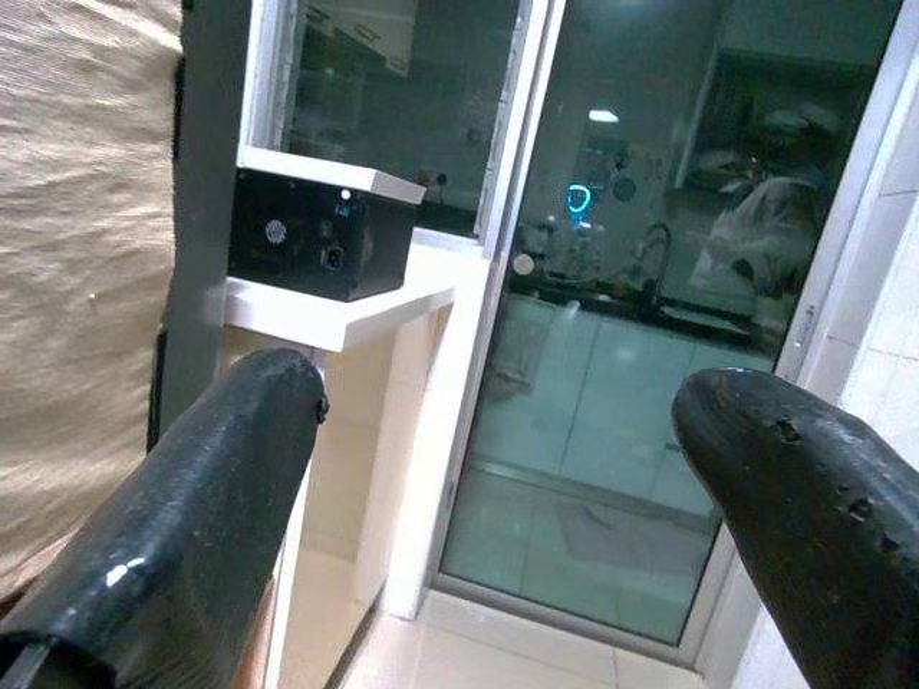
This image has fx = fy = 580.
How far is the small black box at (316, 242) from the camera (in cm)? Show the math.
Real size ≈ 13.2 cm
Edges: (307, 291), (328, 184)
Size in pixels = √((328 − 307)² + (291 − 184)²) = 109 px
Depth = focal length × real size ÷ size in pixels = 580 × 13.2 ÷ 109 = 70.2 cm
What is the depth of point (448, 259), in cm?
103.6
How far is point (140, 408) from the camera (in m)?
0.415
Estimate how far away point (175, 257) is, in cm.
41.6
